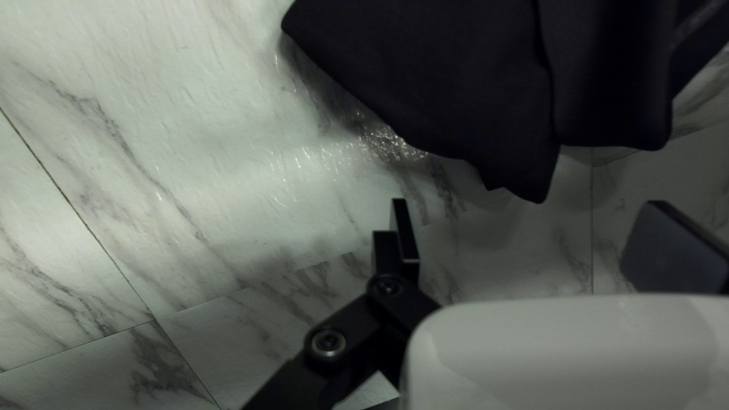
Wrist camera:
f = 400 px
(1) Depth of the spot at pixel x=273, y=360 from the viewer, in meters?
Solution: 0.298m
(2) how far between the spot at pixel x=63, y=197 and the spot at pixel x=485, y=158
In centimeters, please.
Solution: 22.6cm
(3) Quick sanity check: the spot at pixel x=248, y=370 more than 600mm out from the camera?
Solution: No
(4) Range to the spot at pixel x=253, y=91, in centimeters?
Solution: 21.1cm
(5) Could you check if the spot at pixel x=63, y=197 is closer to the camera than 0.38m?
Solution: Yes
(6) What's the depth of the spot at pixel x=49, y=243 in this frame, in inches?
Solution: 9.0in
